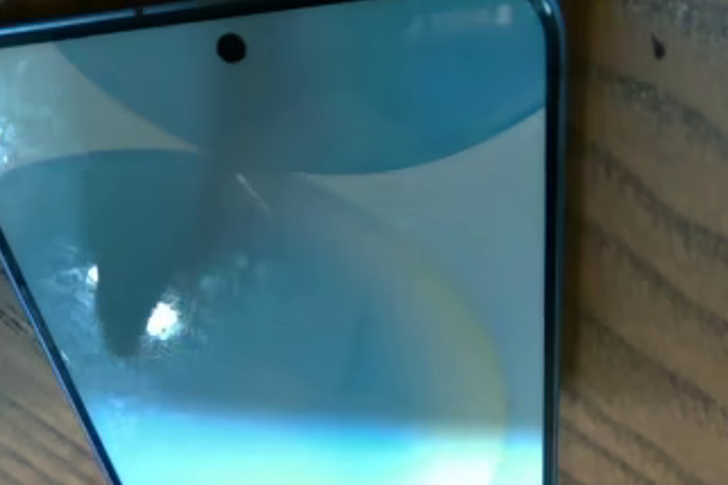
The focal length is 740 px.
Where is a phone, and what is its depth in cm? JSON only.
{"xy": [259, 164], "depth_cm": 9.2}
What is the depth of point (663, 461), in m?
0.14
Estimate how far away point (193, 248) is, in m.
0.10
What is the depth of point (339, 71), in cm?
8.6
